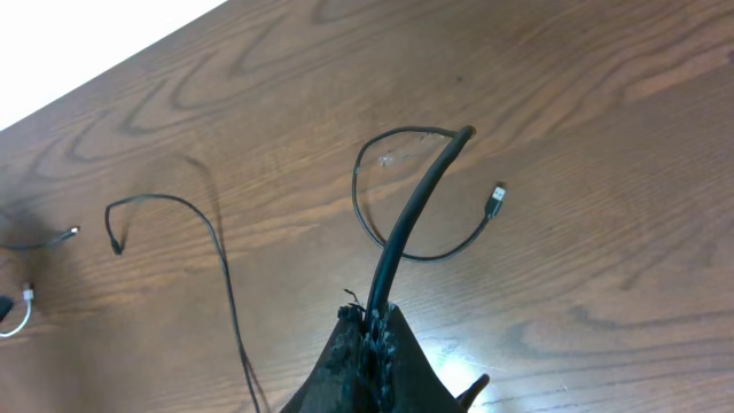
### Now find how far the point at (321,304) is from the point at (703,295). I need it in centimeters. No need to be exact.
The distance is about 40 centimeters.

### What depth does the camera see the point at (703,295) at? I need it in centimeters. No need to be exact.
Looks like 36 centimeters.

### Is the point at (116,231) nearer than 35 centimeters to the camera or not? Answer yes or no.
No.

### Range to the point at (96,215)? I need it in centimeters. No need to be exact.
Looks like 56 centimeters.

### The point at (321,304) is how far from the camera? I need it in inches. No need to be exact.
That's 18 inches.

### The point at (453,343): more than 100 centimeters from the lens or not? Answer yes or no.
No.

